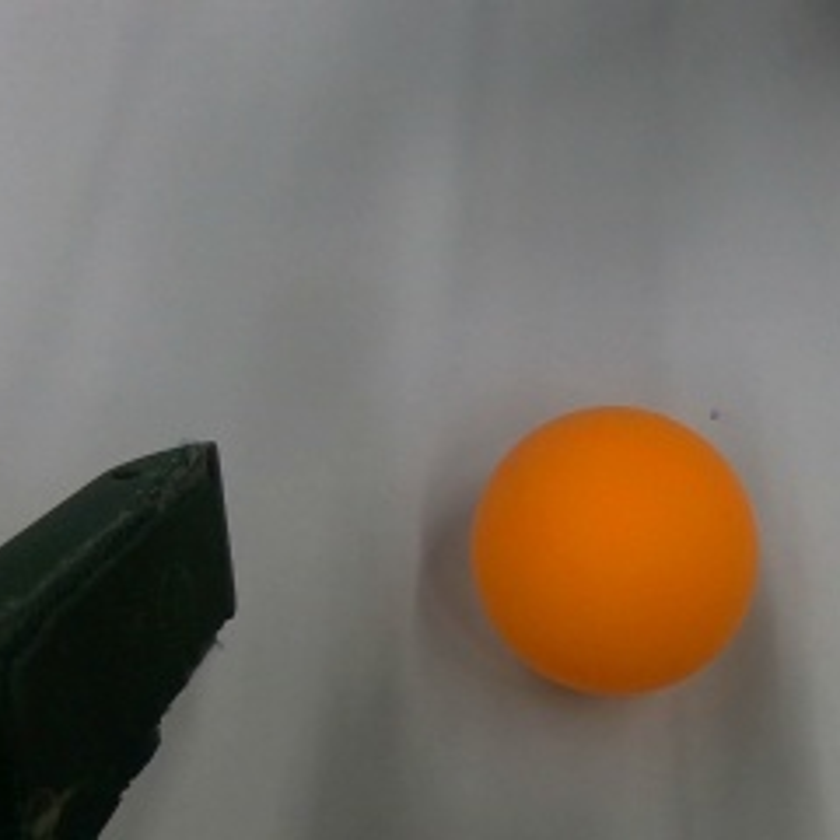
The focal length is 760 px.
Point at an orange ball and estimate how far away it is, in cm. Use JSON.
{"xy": [617, 533], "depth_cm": 9.6}
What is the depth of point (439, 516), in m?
0.13
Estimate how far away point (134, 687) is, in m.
0.07
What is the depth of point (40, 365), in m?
0.14
